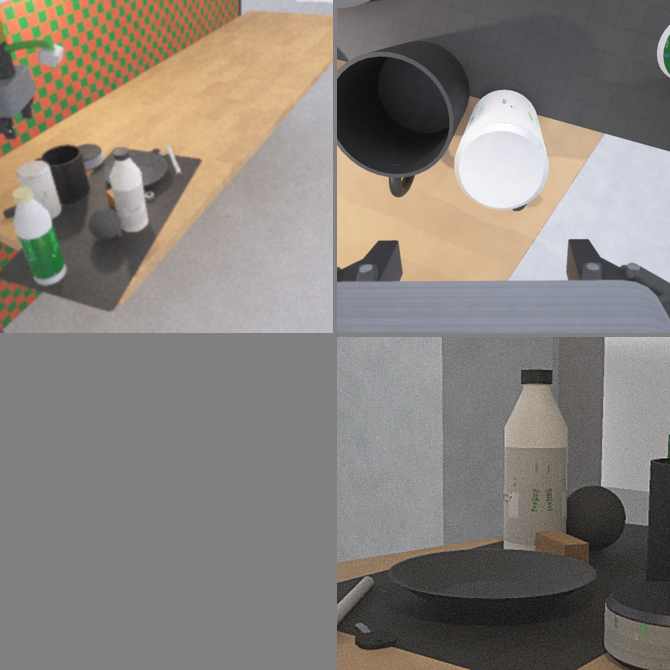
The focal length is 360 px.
<question>The can at (502,152) is how far from the camera (inches)? Reply in plain English.</question>
<answer>Maybe 9.4 in.</answer>
<question>Estimate depth: the mug at (397,109). Answer in inches. Reply in plain English.</question>
<answer>Roughly 13.8 in from the viewpoint.</answer>
<question>the camera and the spot at pixel (387,113) less than 30 in apart?</question>
<answer>Yes</answer>
<question>Estimate, in the real 3D scene, the distance from the mug at (397,109) to the can at (502,152). Answer in inches. Reply in plain English.</question>
<answer>Somewhere around 6.2 in.</answer>
<question>I'd like the distance from the camera to the spot at pixel (385,52). Answer in inches. Reply in plain English.</question>
<answer>9.2 in from the camera.</answer>
<question>i need the depth for the spot at pixel (555,111)
Answer in inches. Reply in plain English.</question>
<answer>Roughly 13.9 in from the viewpoint.</answer>
<question>What distance separates the spot at pixel (648,15) from the spot at pixel (450,188) (inches)? Reply in plain English.</question>
<answer>10.0 in or so.</answer>
